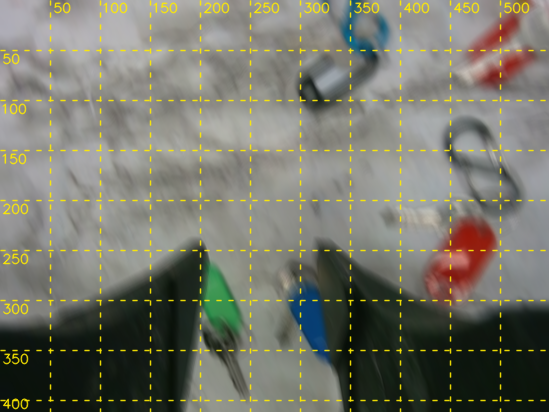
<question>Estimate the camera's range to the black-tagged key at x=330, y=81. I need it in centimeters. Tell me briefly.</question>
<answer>I'd estimate 19.4cm.</answer>
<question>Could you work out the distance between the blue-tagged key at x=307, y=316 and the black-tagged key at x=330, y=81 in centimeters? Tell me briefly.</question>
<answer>approx 13.8cm</answer>
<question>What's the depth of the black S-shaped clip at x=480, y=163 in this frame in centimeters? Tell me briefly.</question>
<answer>About 17.6cm.</answer>
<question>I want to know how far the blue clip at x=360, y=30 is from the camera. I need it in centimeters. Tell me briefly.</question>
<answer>18.8cm, roughly.</answer>
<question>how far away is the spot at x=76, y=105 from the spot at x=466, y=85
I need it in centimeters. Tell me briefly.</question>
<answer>My estimate is 25.4cm.</answer>
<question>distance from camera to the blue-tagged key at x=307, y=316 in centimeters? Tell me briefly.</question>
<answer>I'd say 20.2cm.</answer>
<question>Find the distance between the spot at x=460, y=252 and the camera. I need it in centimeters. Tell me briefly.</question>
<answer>I'd estimate 18.0cm.</answer>
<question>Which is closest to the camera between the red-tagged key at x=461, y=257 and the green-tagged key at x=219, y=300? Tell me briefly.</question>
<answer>Going with the red-tagged key.</answer>
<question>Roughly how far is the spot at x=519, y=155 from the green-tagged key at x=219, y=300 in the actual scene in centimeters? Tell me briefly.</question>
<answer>Somewhere around 19.0cm.</answer>
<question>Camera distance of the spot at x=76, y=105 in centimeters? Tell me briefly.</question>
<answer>Close to 24.2cm.</answer>
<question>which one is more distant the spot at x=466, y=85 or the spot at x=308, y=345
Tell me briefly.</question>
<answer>It would be the spot at x=308, y=345.</answer>
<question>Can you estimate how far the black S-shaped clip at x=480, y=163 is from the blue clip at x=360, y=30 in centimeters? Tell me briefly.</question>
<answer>Straight line: 9.8cm.</answer>
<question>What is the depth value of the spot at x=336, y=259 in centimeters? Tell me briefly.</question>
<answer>About 11.7cm from the camera.</answer>
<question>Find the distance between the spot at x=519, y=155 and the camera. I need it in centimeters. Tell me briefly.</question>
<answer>The depth is 17.3cm.</answer>
